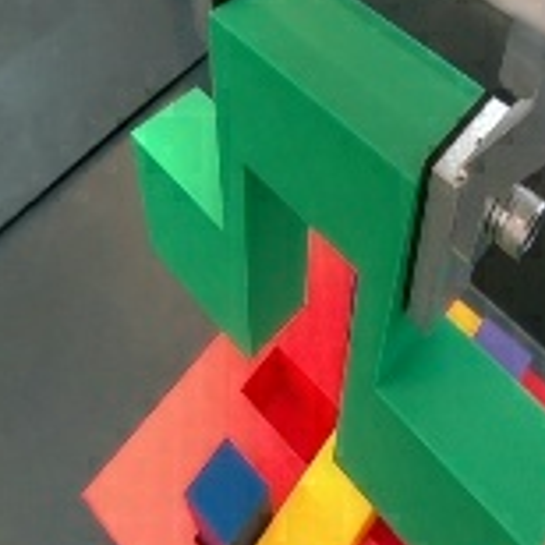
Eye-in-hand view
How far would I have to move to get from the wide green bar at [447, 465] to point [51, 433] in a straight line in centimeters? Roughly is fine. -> about 33 centimetres
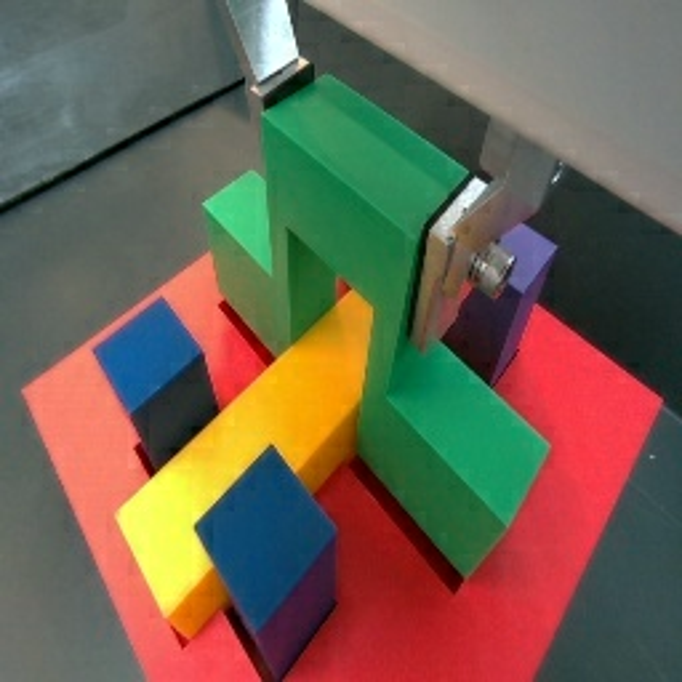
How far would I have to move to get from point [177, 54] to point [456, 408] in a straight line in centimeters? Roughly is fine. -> about 44 centimetres
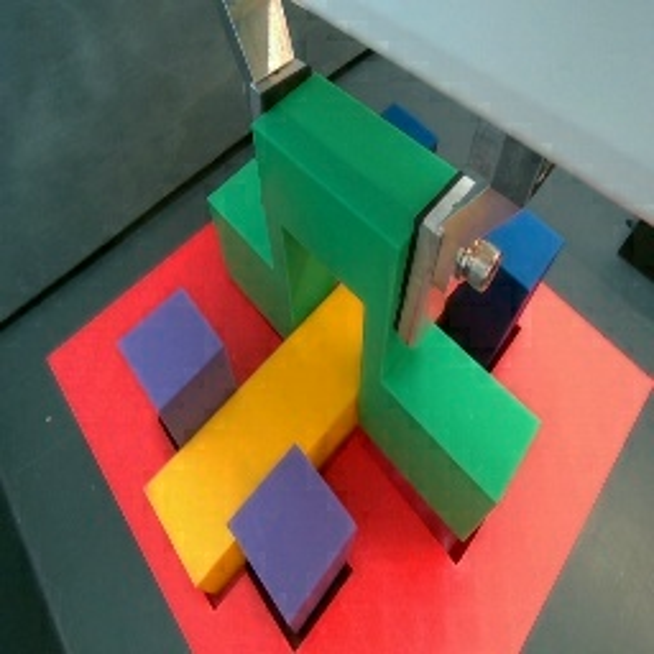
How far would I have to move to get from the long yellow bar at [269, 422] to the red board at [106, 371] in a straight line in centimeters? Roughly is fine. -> about 10 centimetres
